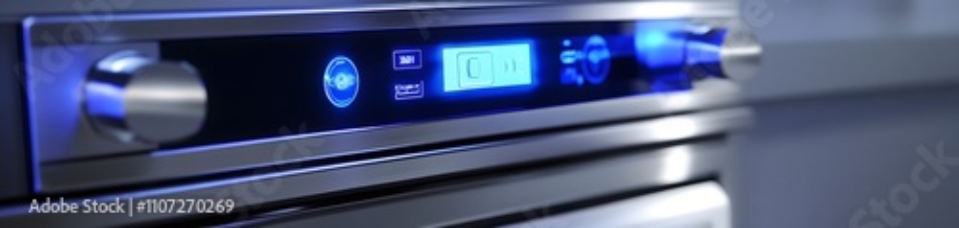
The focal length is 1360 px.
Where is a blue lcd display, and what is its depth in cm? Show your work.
Position in the image: (488, 66)
Edge pixels: (444, 71), (532, 64)
Size in pixels = sqrt((532 - 444)^2 + (71 - 64)^2) = 88 px
Physical size ≈ 5.3 cm
Depth = focal length * physical size / size in pixels = 1360 * 5.3 / 88 = 81.9 cm
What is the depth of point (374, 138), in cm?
76.9
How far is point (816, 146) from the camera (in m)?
1.085
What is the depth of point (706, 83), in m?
0.957
